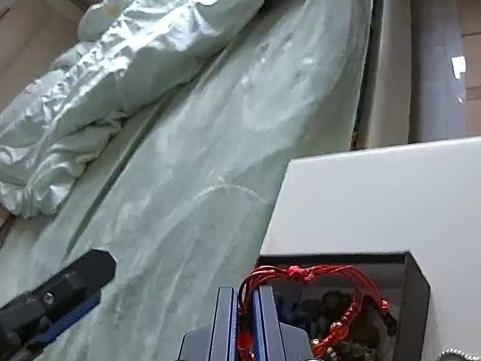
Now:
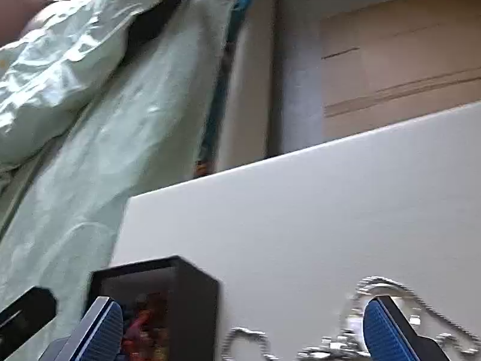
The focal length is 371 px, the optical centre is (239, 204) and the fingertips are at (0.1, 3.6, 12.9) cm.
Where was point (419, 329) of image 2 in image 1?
out of view
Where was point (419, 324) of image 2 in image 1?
out of view
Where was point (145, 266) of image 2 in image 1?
[364, 258]
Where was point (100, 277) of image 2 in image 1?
[275, 262]
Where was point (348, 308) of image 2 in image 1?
out of view
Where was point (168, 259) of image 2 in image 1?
[398, 254]
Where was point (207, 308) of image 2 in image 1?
[421, 321]
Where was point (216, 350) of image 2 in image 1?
out of view
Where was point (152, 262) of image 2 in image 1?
[376, 256]
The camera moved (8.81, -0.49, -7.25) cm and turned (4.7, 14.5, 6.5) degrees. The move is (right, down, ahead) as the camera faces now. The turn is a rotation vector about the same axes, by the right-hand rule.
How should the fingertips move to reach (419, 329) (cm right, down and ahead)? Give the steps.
Same point in image 1: out of view, so can't triangulate
Depth by eye ~ 20.0 cm
Right of the camera ~ 11.1 cm
Down from the camera ~ 7.7 cm
From the fingertips = (right, down, depth) - fingertips = (11.1, 7.7, 20.0) - (0.1, 3.6, 12.9) = (11.0, 4.1, 7.1) cm
Between the fingers? no
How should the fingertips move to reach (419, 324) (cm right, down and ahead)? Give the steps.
Same point in image 1: out of view, so can't triangulate
Depth by eye ~ 20.1 cm
Right of the camera ~ 11.1 cm
Down from the camera ~ 7.4 cm
From the fingertips = (right, down, depth) - fingertips = (11.1, 7.4, 20.1) - (0.1, 3.6, 12.9) = (11.0, 3.8, 7.2) cm
Between the fingers? no
